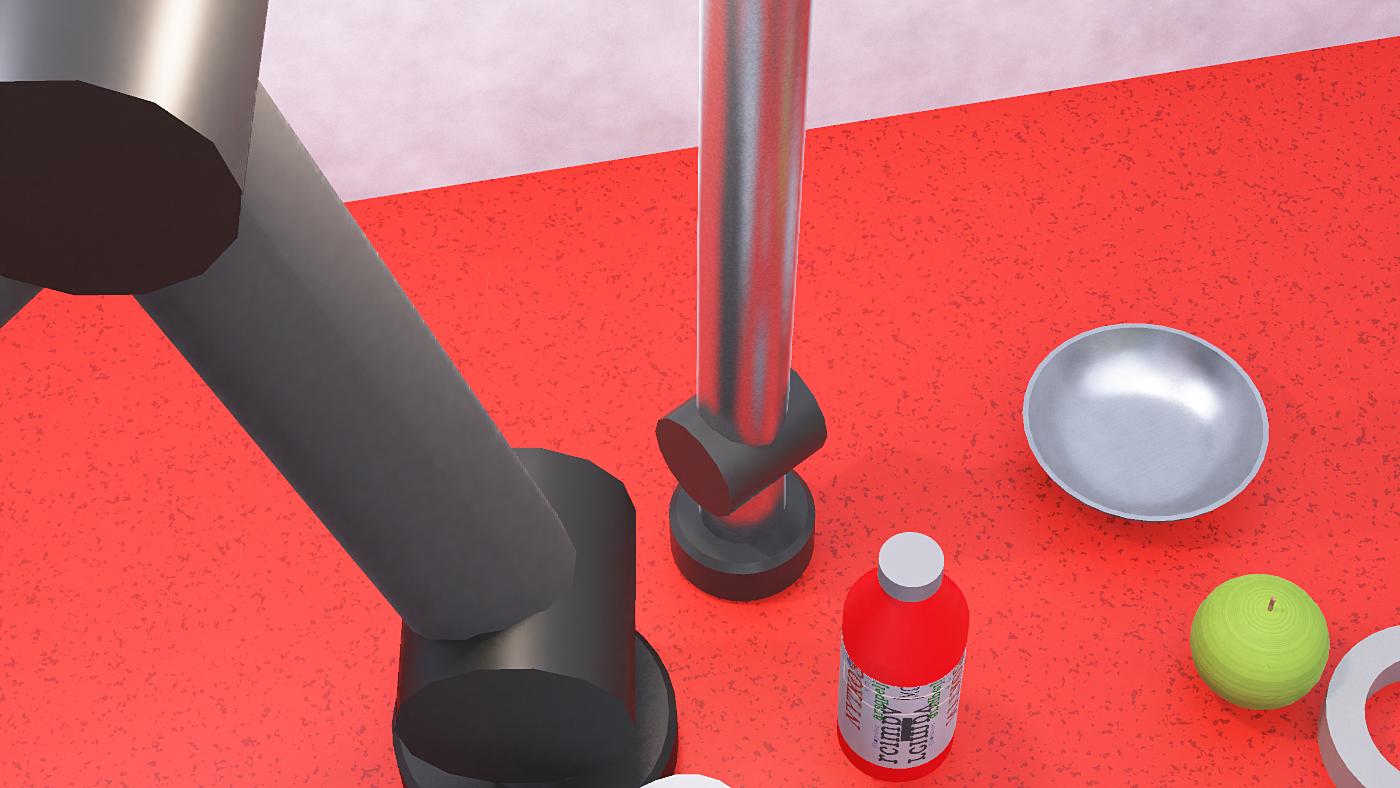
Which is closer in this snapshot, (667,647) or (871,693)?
(871,693)

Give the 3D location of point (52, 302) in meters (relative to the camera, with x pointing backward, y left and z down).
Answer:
(-1.414, 0.380, -0.054)

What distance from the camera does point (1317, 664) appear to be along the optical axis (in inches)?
47.31

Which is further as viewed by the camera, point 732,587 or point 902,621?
point 732,587

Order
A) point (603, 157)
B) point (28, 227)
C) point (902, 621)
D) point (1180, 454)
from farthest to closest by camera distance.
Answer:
point (603, 157)
point (1180, 454)
point (902, 621)
point (28, 227)

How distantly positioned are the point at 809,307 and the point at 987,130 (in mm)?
178

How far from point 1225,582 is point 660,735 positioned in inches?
11.77

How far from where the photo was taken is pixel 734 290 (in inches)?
42.80

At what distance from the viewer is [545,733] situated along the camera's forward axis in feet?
3.605

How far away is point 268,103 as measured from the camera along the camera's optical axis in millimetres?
863

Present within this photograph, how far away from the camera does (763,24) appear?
3.100 ft

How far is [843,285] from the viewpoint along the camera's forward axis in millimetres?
1410

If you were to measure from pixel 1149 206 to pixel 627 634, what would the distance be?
0.503 m

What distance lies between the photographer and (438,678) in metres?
1.059

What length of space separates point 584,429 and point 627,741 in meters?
0.285

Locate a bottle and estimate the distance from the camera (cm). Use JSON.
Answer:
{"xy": [901, 662], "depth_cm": 112.5}

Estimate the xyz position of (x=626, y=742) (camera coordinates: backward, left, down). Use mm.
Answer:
(-1107, 34, 160)

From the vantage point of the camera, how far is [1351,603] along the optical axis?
4.182 ft
